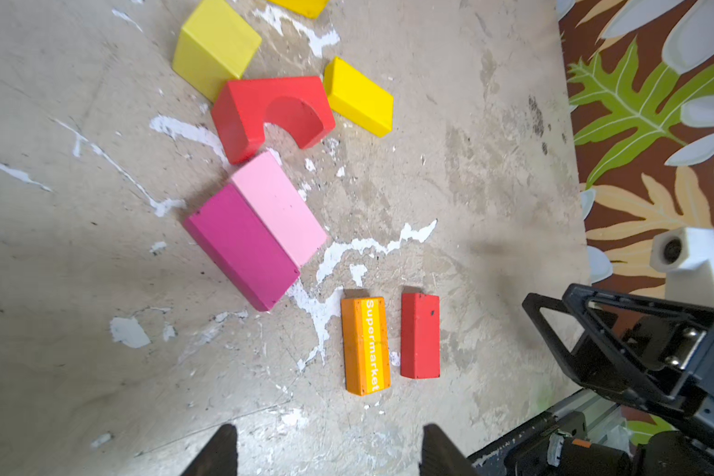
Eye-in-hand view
Query: If the orange block at pixel (363, 313) were mistakenly moved to exactly where the pink block at pixel (226, 227) is, would it shift to the right or left?
Result: left
Query: If the yellow brick at pixel (219, 42) should be pushed toward the orange block at pixel (363, 313), do the fingers go on its right or left side in the camera image?
Result: left
Query: After mirroring the image top-to-bottom, which would appear higher, the pink block at pixel (226, 227) or the orange block at pixel (363, 313)?
Result: the orange block
Query: Would you need to subtract from the yellow brick at pixel (219, 42)'s x-coordinate to reach the centre's x?
Result: no
